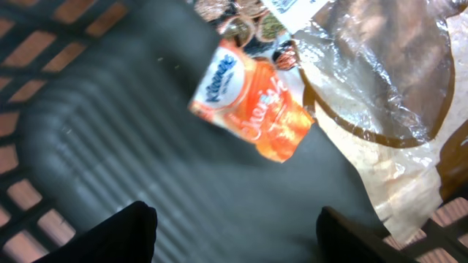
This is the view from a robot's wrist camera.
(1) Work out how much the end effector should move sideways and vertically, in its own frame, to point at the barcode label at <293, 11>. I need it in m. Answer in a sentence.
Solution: In the gripper frame, pointing the fingers straight at the barcode label at <293, 11> calls for a shift of 0.031 meters to the right and 0.075 meters up.
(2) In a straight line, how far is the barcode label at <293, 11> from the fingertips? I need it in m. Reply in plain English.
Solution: Straight-line range from the fingertips to the barcode label at <293, 11>: 0.104 meters.
